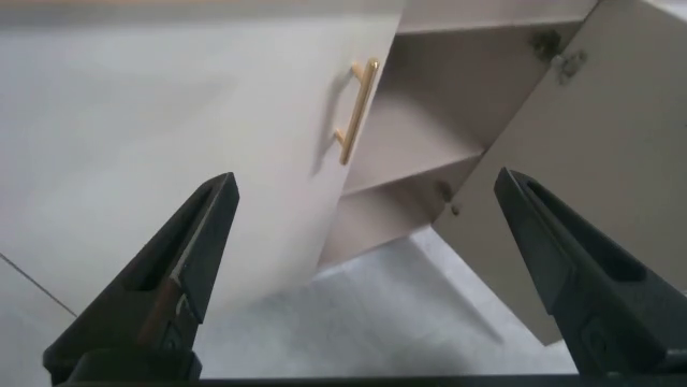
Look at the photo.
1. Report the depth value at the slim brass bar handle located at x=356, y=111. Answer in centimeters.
39.9 centimeters
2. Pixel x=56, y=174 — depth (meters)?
0.305 meters
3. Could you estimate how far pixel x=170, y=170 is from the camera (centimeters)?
36.6 centimeters
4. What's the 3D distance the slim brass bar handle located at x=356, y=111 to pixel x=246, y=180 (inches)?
6.4 inches
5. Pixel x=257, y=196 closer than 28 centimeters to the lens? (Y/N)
N
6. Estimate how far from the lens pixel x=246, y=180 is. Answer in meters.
0.439 meters
